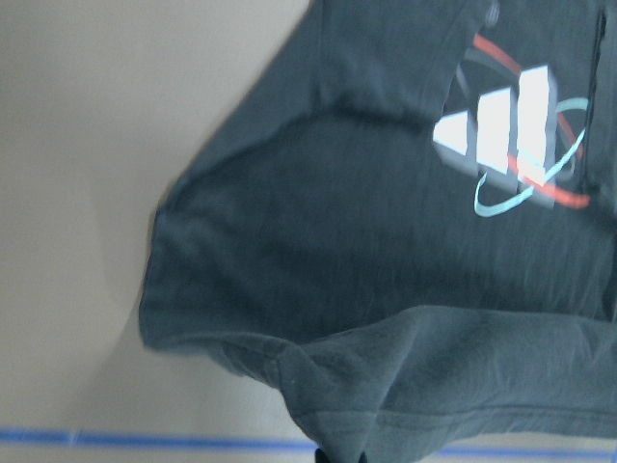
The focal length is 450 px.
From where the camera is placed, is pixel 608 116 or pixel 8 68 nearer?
pixel 8 68

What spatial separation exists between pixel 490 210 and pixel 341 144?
157 mm

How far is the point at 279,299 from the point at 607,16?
0.408 meters

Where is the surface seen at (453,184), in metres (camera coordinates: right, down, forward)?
(0.122, -0.042, 0.377)

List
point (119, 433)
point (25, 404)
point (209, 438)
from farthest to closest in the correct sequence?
point (209, 438) → point (119, 433) → point (25, 404)

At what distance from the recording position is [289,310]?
32.1 centimetres

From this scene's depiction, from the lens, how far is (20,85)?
0.262 meters

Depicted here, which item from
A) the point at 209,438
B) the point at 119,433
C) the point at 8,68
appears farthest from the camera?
the point at 209,438

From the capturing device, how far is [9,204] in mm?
269

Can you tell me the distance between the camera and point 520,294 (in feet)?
1.360

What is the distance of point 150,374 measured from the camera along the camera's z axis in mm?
314

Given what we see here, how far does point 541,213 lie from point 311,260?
0.240 metres

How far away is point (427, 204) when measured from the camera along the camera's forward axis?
36.9cm

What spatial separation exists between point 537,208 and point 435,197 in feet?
0.397

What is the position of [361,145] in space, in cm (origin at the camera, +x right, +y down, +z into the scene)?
(4.0, -6.8, 34.1)

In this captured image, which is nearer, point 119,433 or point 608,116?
point 119,433

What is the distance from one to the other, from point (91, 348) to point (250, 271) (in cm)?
11.6

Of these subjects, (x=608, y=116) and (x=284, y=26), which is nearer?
(x=284, y=26)

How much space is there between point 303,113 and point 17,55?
0.177 metres

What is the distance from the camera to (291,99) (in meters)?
0.316

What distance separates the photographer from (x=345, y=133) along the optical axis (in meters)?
0.336

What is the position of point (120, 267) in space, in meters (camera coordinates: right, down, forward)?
(-0.124, 0.022, 0.297)

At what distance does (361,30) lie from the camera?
0.327m
